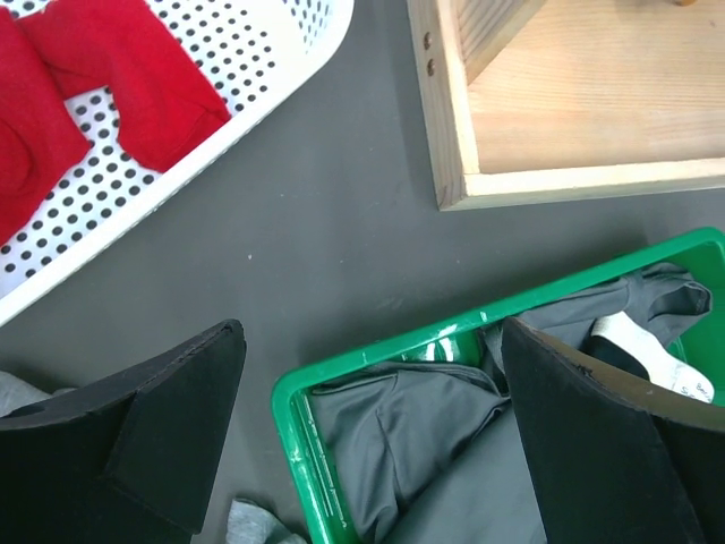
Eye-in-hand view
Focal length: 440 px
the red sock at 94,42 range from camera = 26.2 cm
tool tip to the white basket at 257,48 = 27.6 cm
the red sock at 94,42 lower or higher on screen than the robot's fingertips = higher
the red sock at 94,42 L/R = left
